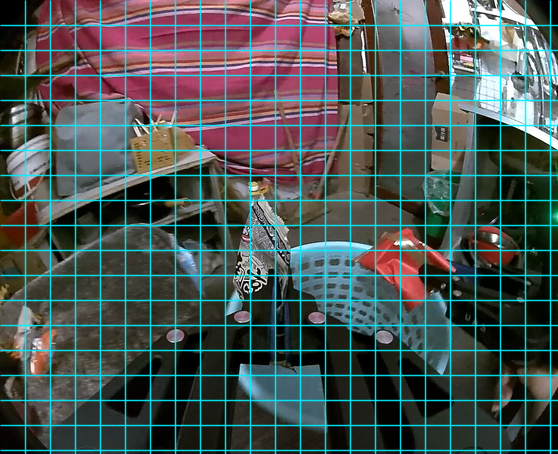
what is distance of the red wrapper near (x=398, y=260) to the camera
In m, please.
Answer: Roughly 0.184 metres.
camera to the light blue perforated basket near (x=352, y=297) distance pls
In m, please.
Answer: Roughly 0.332 metres.
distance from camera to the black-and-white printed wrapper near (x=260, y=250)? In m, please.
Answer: Roughly 0.125 metres.
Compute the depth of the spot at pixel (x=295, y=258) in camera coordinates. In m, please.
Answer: Roughly 0.299 metres.
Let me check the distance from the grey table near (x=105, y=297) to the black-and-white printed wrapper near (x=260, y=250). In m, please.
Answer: Roughly 0.292 metres.
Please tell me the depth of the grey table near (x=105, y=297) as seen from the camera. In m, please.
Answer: Roughly 0.233 metres.
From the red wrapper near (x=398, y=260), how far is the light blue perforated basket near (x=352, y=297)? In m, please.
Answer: Roughly 0.173 metres.
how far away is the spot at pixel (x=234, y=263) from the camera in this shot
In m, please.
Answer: Roughly 0.970 metres.
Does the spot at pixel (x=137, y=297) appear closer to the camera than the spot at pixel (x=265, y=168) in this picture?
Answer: Yes.
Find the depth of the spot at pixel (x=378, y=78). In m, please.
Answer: Roughly 1.129 metres.
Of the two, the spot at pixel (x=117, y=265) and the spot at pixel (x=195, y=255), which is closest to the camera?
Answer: The spot at pixel (x=117, y=265).
